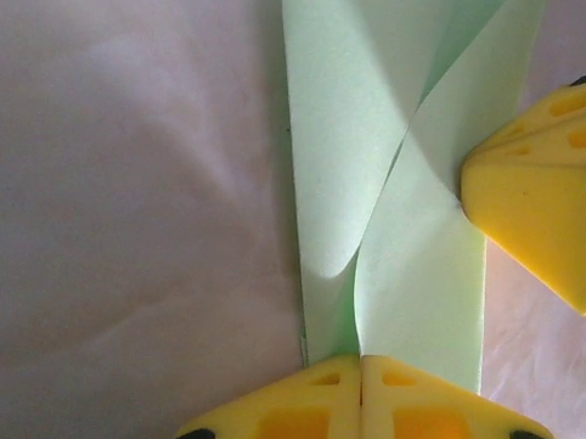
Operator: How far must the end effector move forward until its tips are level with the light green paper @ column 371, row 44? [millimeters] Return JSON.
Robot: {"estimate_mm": 25}
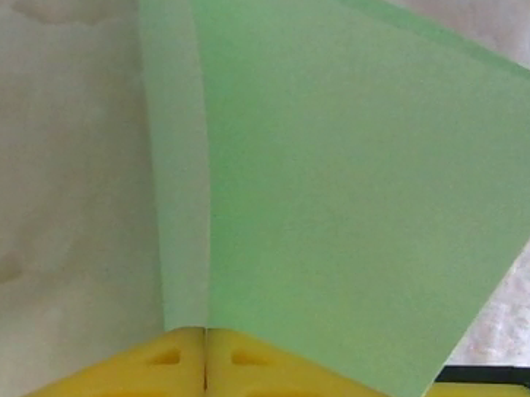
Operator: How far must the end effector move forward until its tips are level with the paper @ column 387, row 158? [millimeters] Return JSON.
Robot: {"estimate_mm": 30}
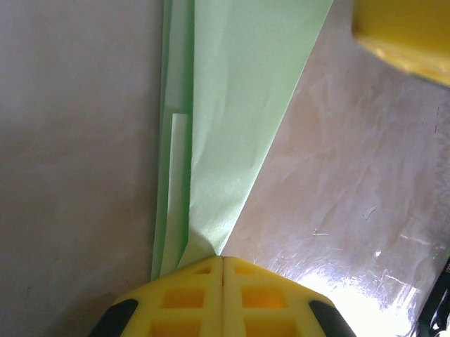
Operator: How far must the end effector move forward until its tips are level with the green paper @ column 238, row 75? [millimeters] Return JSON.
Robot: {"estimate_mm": 19}
